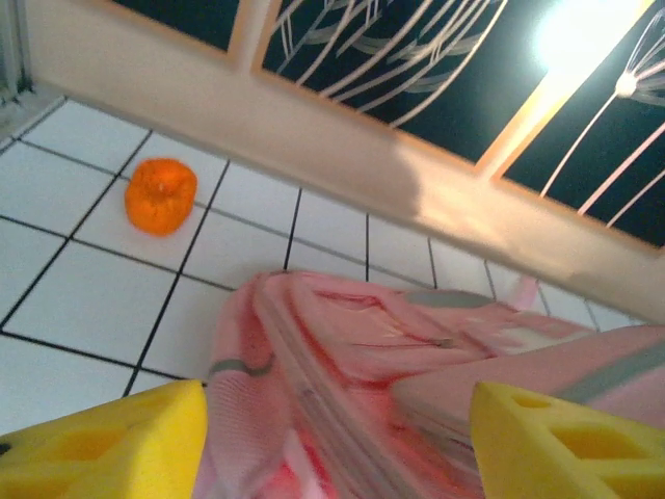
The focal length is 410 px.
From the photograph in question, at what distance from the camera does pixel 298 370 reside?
30.5 centimetres

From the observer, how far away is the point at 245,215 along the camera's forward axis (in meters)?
0.476

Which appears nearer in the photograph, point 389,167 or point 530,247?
point 389,167

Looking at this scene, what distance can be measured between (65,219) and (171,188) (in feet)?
0.327

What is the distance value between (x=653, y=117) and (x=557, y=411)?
1.924ft

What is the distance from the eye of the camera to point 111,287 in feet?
1.155

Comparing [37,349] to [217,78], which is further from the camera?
[217,78]

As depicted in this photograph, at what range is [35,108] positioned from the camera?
18.13 inches

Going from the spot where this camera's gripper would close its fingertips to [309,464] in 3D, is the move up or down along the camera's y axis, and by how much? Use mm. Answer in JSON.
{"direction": "down", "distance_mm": 103}

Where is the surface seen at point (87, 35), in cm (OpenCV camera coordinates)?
(-28.1, -25.0, 47.1)

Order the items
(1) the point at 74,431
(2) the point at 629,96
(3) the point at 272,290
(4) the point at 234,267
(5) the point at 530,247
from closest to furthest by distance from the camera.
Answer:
1. (1) the point at 74,431
2. (3) the point at 272,290
3. (4) the point at 234,267
4. (2) the point at 629,96
5. (5) the point at 530,247

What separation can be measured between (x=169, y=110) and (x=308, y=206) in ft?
0.707

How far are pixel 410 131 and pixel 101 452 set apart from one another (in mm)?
519

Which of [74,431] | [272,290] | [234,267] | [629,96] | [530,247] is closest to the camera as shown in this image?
[74,431]

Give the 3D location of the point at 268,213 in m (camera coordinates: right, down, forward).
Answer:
(-0.074, -0.046, 0.495)

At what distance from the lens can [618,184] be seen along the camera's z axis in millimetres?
567

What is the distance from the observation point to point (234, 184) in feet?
1.654

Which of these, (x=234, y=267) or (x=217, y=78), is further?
(x=217, y=78)

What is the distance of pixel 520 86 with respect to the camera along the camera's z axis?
0.485 metres

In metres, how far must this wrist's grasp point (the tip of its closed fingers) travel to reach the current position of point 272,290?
0.280

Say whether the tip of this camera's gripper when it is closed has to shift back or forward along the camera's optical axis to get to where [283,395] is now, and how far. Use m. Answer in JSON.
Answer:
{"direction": "forward", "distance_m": 0.206}

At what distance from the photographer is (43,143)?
0.424 m

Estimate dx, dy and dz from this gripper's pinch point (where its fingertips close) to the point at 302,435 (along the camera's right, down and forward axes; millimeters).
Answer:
(-20, 90, 184)

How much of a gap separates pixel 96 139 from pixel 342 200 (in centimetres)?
30.9

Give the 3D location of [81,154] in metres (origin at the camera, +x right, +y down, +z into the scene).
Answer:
(-0.267, -0.104, 0.436)

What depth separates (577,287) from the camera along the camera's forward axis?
69.7cm

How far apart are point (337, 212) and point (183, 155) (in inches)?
8.12
